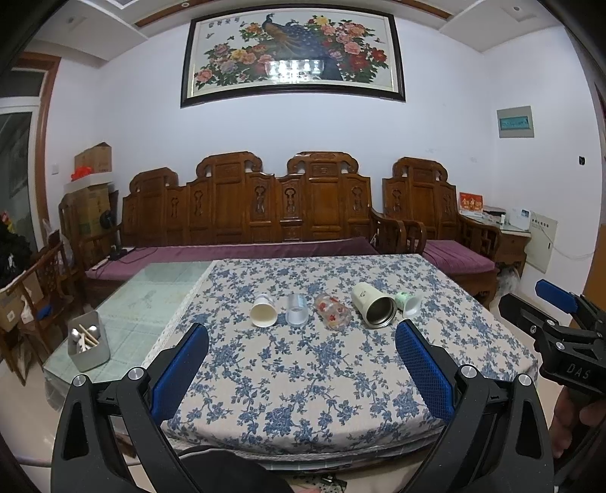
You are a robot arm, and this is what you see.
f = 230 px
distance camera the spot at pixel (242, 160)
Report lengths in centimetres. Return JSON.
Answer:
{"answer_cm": 157.9}
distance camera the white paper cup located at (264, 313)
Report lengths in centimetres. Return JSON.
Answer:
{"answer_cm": 57.6}
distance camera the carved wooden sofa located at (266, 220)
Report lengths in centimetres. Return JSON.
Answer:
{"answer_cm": 165.0}
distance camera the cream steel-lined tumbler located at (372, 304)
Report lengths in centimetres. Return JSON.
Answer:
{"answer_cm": 57.8}
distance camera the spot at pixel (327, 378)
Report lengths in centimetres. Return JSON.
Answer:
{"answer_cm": 42.0}
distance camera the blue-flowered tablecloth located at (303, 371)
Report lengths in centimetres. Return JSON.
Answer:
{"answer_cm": 44.0}
